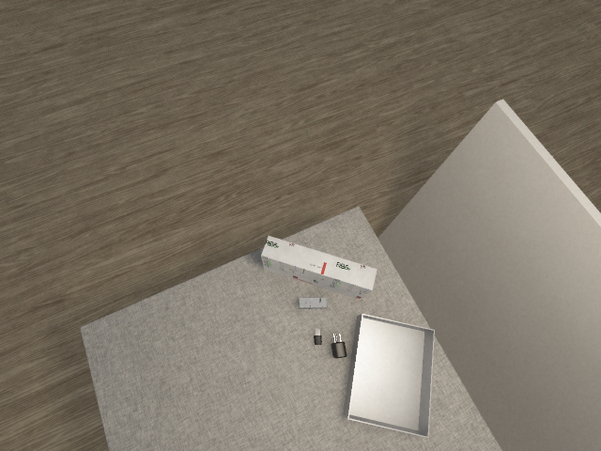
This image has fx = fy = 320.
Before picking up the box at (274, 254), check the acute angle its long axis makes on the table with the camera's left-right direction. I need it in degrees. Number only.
17

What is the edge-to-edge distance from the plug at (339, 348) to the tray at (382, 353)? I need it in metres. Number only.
0.016

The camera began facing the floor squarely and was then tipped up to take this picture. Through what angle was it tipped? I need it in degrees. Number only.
21

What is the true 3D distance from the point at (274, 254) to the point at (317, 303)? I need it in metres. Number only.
0.161

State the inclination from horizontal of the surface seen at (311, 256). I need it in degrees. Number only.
0

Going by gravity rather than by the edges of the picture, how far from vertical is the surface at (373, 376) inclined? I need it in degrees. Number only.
90

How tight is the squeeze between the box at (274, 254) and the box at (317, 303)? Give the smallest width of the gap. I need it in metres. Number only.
0.022

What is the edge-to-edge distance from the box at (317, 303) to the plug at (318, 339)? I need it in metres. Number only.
0.043

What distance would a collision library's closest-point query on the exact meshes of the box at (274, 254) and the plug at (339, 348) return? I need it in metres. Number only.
0.088

